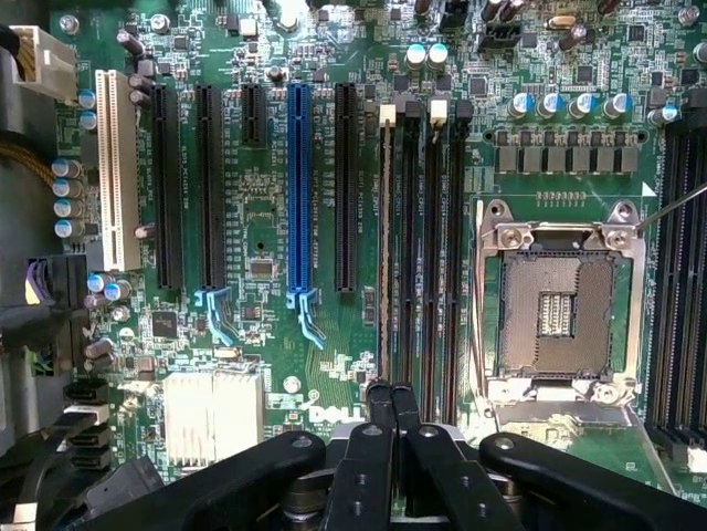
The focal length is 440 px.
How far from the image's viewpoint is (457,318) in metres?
0.196

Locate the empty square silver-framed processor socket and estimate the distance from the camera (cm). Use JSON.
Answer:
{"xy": [551, 310], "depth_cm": 19.5}

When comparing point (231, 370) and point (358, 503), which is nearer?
point (358, 503)

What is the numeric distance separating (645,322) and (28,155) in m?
0.283

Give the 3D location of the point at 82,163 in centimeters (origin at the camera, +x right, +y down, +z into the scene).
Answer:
(-12.4, -4.9, 19.8)

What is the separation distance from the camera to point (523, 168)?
18.6cm

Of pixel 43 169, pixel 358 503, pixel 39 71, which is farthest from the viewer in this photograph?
pixel 43 169

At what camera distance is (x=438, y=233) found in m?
0.193

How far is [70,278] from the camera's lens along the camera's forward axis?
19.3cm

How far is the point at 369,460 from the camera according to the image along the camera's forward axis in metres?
0.093

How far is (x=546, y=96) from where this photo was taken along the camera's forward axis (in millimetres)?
180

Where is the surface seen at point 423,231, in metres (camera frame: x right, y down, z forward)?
(0.032, -0.017, 0.194)

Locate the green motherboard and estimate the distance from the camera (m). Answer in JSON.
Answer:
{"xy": [264, 220], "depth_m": 0.199}

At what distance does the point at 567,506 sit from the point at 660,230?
15.3 cm

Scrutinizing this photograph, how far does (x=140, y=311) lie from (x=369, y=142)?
0.133m

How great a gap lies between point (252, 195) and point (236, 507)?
0.141 m

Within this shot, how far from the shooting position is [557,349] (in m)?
0.196

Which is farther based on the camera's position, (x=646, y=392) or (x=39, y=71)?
(x=646, y=392)

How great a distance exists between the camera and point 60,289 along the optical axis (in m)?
0.188
